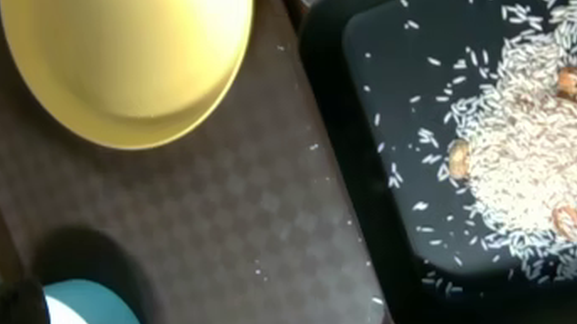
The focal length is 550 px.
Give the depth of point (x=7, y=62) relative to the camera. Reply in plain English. Point (x=7, y=62) lies at roughly 15.5 inches from the camera.
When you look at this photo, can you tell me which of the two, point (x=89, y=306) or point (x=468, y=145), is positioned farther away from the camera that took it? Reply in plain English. Of point (x=89, y=306) and point (x=468, y=145), the more distant from the viewpoint is point (x=89, y=306).
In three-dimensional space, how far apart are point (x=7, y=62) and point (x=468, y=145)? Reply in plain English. The 3D distance between point (x=7, y=62) and point (x=468, y=145) comes to 12.7 inches.
